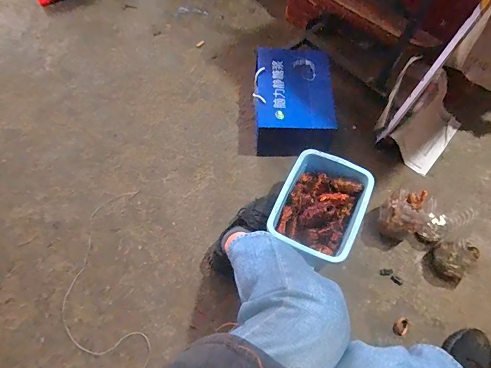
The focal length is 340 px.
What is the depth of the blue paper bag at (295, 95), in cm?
106.4
